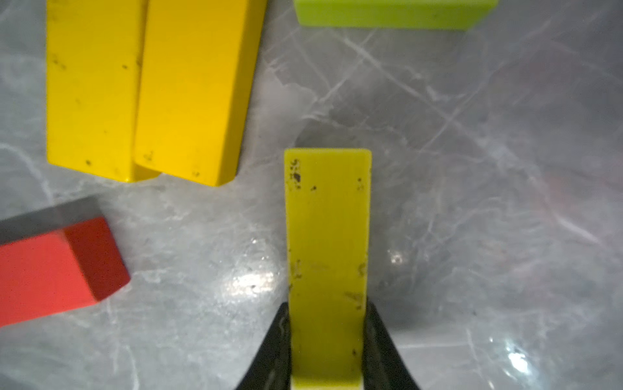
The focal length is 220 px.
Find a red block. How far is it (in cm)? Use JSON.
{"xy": [63, 270], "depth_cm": 8.1}
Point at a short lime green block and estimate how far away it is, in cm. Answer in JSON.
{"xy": [392, 14], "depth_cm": 7.0}
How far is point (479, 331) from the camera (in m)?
0.099
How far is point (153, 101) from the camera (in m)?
0.072
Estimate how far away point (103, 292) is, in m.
0.086
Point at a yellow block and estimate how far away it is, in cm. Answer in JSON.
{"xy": [202, 37], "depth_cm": 6.7}
